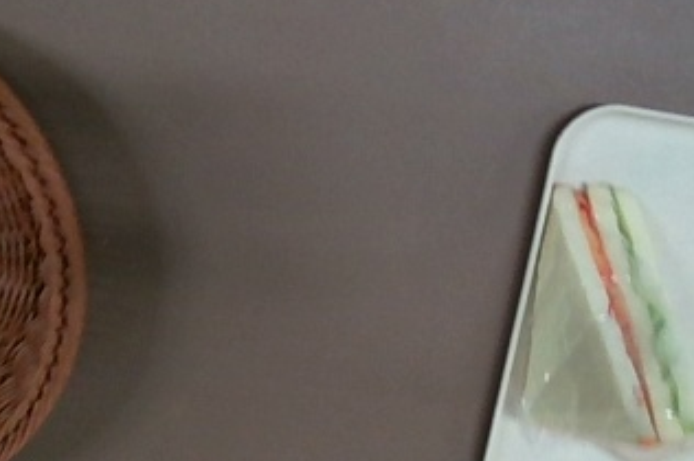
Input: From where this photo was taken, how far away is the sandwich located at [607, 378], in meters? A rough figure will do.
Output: approx. 0.50 m
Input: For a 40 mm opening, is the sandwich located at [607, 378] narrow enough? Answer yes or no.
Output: no
